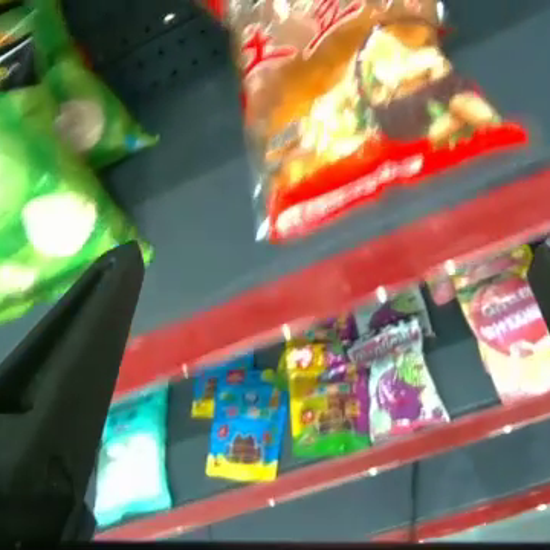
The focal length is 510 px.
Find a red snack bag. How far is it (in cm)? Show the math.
Pixel: (372, 106)
Edge pixels: (244, 122), (473, 84)
Size in pixels = √((473 − 244)² + (122 − 84)²) = 232 px
True size ≈ 15.1 cm
Distance from the camera = focal length × true size / size in pixels = 510 × 15.1 / 232 = 33.2 cm
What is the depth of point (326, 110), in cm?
31.5
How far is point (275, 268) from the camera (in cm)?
33.6
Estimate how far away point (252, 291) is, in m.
0.334
